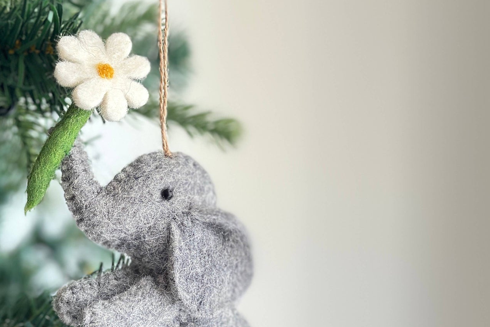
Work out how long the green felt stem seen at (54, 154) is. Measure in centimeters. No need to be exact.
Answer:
about 4 cm
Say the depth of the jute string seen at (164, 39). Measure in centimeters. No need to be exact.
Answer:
about 33 cm
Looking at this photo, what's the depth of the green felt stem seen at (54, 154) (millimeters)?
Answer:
about 306 mm
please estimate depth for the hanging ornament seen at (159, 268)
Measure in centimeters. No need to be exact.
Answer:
about 32 cm
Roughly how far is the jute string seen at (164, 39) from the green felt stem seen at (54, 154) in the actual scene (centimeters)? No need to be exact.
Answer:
about 6 cm
